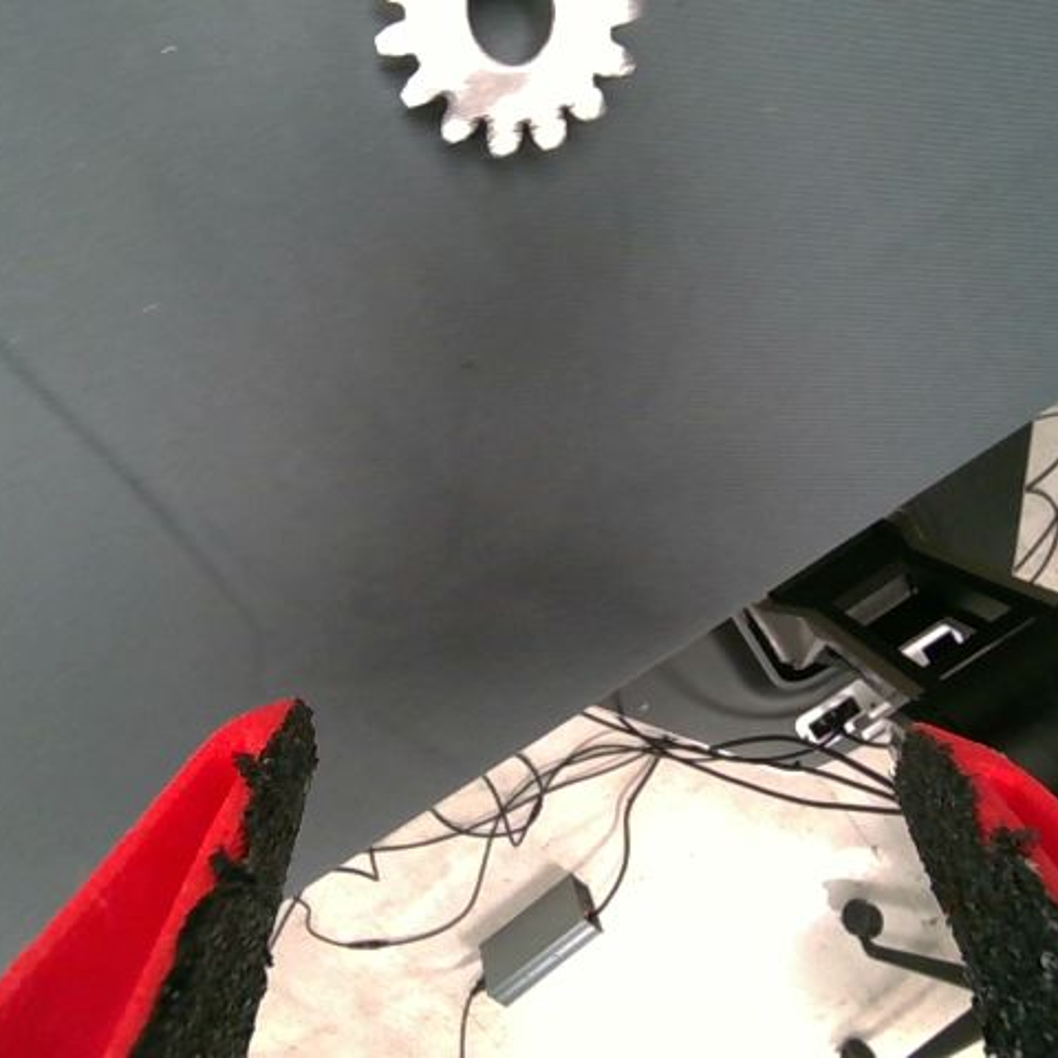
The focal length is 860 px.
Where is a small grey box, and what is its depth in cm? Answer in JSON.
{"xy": [554, 924], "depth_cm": 138.0}
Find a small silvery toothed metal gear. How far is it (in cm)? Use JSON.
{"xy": [536, 93], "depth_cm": 13.8}
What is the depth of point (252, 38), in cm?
14.6
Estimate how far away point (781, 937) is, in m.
1.580
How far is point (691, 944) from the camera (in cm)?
153.5
